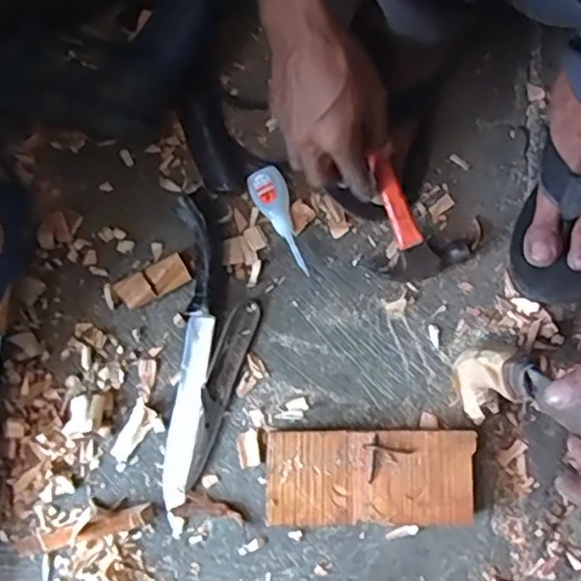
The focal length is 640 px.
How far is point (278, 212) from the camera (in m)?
0.596
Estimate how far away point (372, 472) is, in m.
0.542
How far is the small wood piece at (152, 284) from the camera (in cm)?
59.0
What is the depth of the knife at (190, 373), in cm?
57.7
